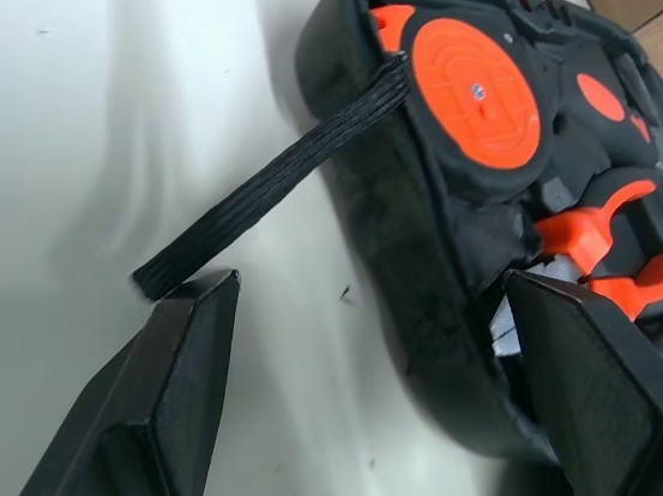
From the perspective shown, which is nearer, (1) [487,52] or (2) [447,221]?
(2) [447,221]

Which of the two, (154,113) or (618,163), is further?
(618,163)

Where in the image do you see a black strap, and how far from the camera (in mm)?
[276,182], 92 mm

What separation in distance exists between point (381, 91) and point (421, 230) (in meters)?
0.03

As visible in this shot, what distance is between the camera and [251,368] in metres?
0.10

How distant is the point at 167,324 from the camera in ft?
0.24

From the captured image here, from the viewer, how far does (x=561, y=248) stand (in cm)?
12.4

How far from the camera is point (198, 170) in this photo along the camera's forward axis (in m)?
0.11

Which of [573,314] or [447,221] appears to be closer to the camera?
[573,314]

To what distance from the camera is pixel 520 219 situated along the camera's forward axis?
0.410 ft

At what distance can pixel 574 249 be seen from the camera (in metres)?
0.12

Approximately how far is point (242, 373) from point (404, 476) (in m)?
0.05

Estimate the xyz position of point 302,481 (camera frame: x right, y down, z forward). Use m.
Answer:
(-0.006, 0.049, 0.097)

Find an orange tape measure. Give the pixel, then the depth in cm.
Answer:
(480, 82), 12.8 cm

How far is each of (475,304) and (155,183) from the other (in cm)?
7.4

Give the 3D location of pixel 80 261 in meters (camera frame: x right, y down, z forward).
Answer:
(-0.047, 0.003, 0.090)

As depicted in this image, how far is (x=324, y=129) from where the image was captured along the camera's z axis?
0.10 meters

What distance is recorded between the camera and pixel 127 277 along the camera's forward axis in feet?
0.30

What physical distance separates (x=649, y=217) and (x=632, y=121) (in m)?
0.04
